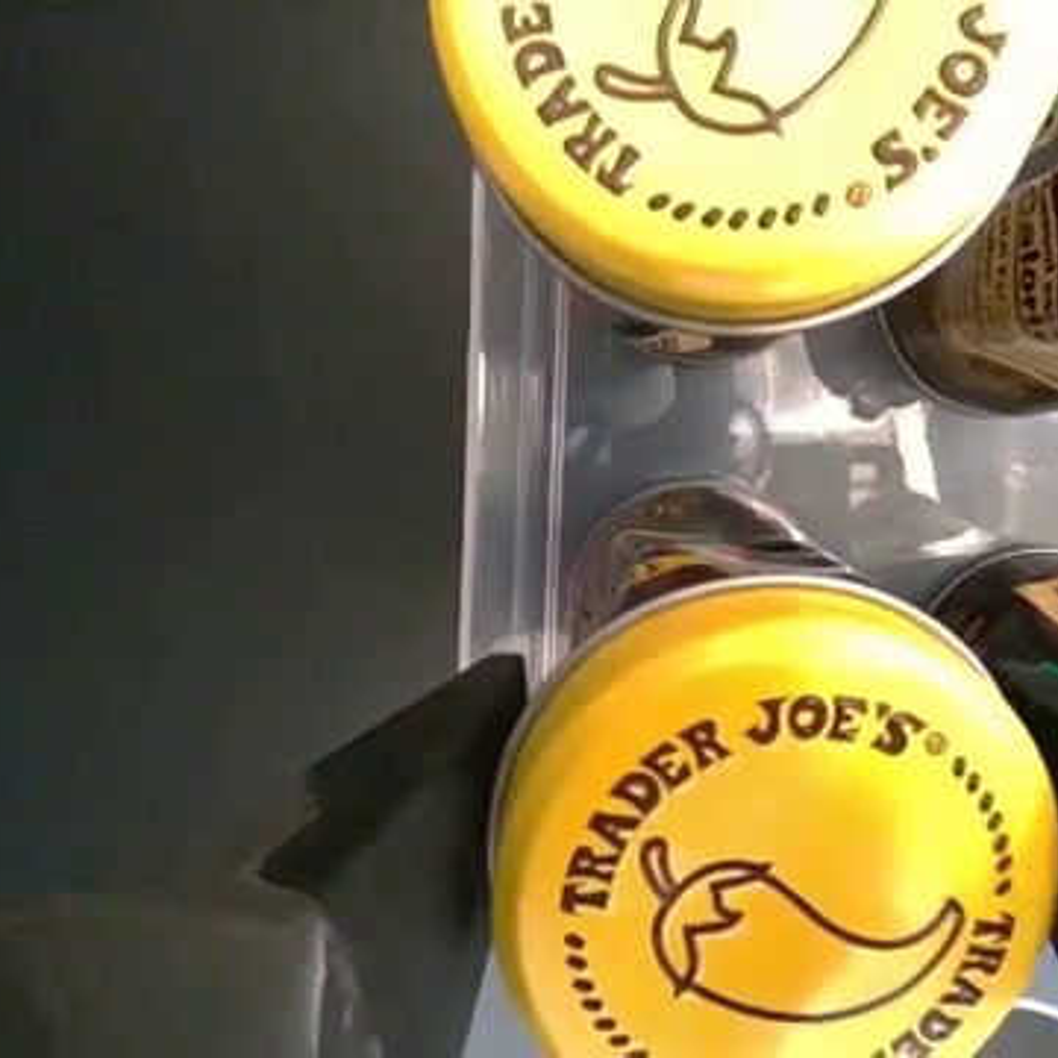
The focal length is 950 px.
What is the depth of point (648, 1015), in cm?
8.0
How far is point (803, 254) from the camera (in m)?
0.071
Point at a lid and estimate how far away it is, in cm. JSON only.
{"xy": [780, 847], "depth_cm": 7.7}
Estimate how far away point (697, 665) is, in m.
0.076
